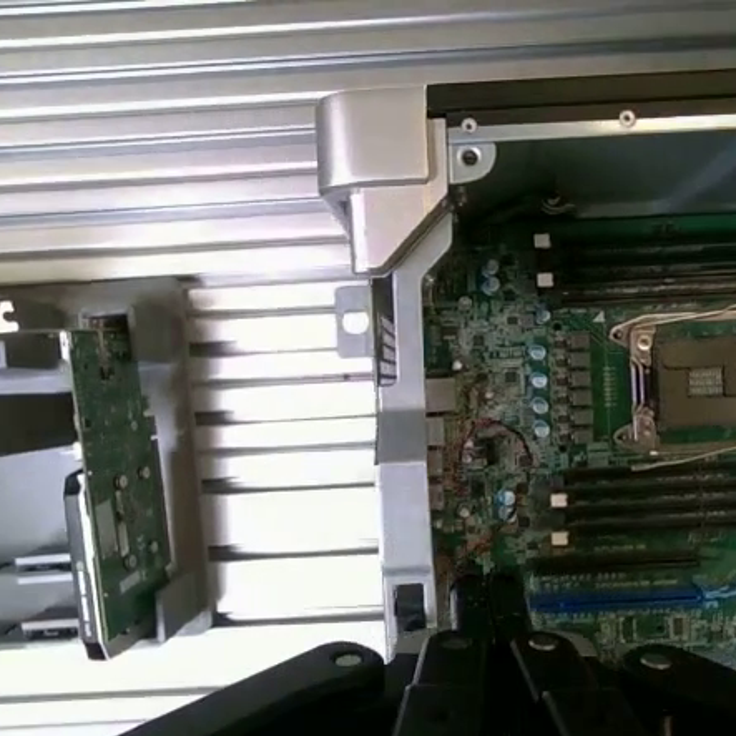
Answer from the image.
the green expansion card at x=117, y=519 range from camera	315 mm
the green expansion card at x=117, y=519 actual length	159 mm
